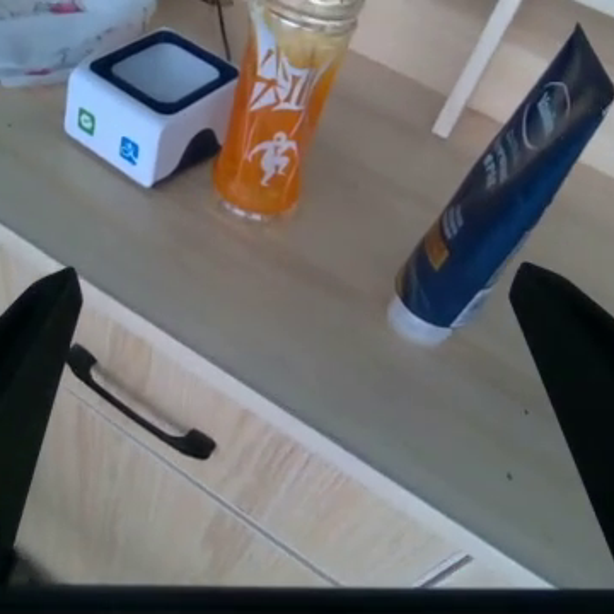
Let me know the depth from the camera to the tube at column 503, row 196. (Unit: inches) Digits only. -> 11.4
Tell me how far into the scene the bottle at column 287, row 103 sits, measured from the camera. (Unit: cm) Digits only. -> 35.3
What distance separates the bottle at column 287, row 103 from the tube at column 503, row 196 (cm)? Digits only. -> 14.5
